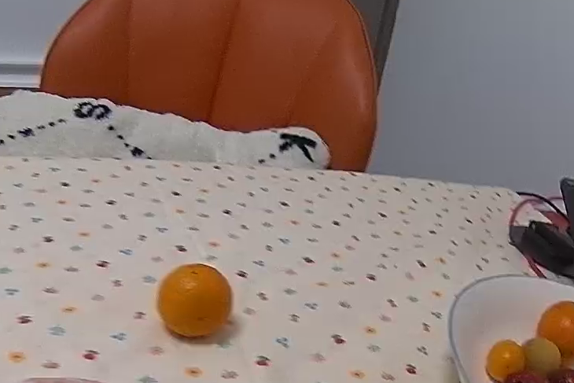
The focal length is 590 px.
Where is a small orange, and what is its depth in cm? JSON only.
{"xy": [564, 325], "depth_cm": 31.1}
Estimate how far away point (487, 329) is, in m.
0.32
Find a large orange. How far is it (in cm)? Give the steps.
Location: (193, 300)
Opposite edges: (157, 300), (232, 300)
Span in the image = 232 - 157 = 75 px
Actual span ≈ 3.9 cm
Distance = focal length * actual span / span in the image = 590 * 3.9 / 75 = 30.7 cm
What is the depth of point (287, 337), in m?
0.32
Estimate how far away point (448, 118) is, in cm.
145.7
